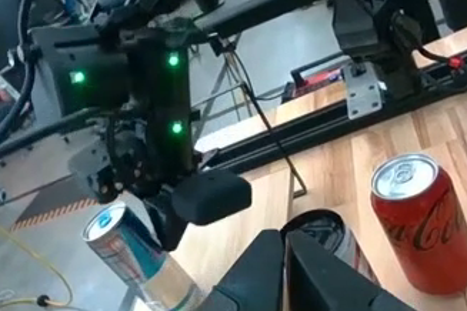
What horizontal direction, left or right, takes the blue-silver can at 120,241 to the red Coca-Cola can at 413,194 in this picture? Answer: right
Is the red Coca-Cola can at 413,194 too big across to fit between gripper fingers set to 40 mm? Answer: yes
